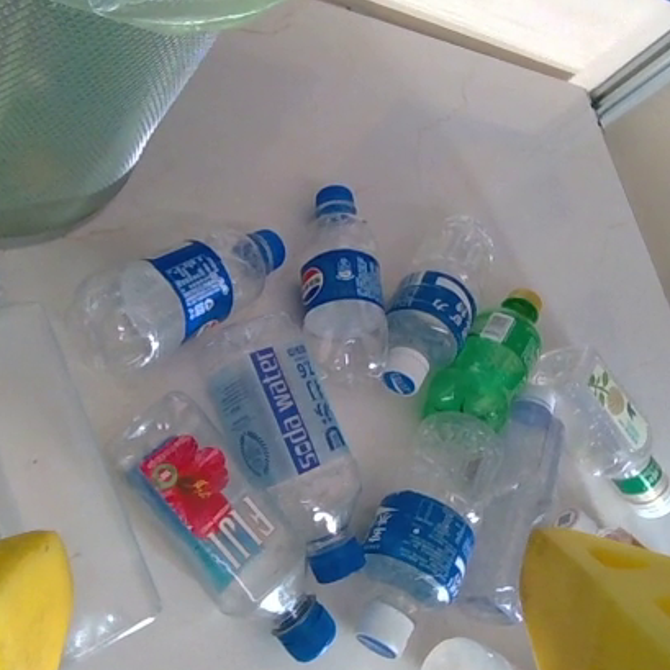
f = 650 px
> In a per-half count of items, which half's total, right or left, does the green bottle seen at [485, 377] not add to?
left
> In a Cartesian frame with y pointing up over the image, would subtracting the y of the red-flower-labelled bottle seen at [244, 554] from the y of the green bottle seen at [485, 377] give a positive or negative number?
positive
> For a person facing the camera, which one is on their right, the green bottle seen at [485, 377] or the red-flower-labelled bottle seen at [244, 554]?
the red-flower-labelled bottle
